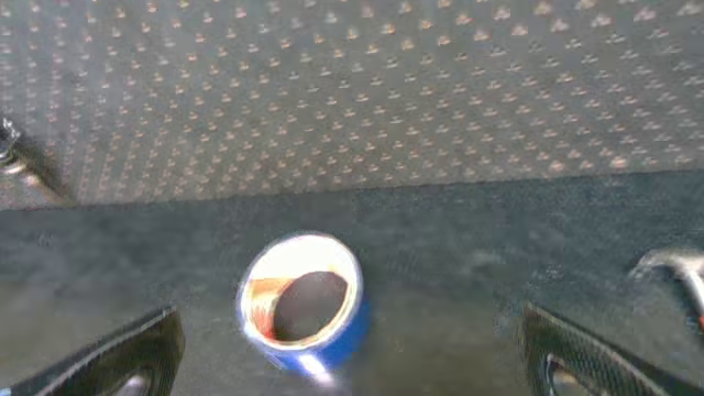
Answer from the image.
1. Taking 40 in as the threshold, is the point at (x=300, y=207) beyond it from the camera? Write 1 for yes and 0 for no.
0
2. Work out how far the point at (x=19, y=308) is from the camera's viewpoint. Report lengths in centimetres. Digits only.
35.3
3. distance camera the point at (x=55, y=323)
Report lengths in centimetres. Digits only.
33.3
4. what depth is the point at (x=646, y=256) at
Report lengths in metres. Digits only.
0.271
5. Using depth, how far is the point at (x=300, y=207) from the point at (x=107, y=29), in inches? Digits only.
8.4
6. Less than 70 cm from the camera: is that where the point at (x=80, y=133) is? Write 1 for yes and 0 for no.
1
